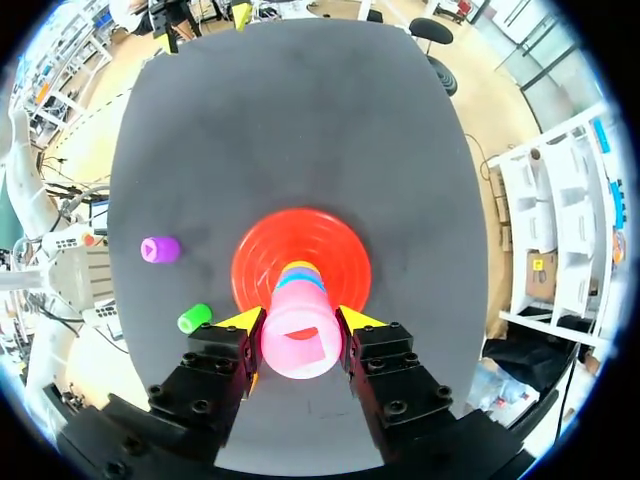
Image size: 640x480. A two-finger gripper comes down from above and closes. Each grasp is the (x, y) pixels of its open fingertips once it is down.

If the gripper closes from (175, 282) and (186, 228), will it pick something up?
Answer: No

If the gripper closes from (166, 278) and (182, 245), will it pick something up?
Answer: No

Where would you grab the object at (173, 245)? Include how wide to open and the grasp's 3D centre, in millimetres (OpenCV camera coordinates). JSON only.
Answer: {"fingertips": [[162, 230], [163, 269]], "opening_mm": 53, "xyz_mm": [-196, 22, 238]}

